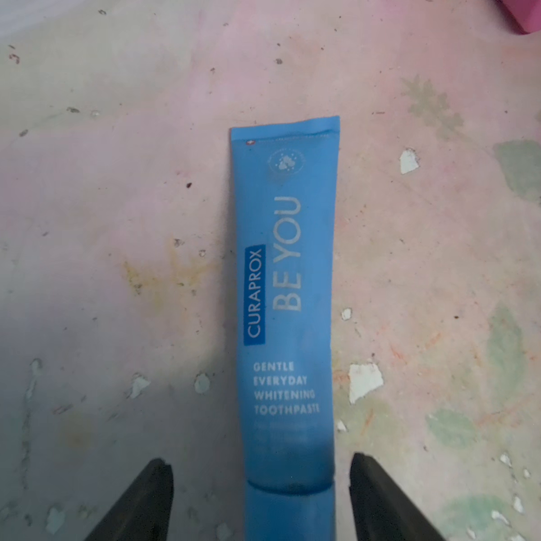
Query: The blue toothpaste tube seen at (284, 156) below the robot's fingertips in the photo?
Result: no
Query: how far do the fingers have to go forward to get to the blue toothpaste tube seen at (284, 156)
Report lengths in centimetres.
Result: 6.0 centimetres
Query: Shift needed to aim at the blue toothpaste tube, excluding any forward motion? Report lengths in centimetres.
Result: 0.8 centimetres right / 7.8 centimetres up
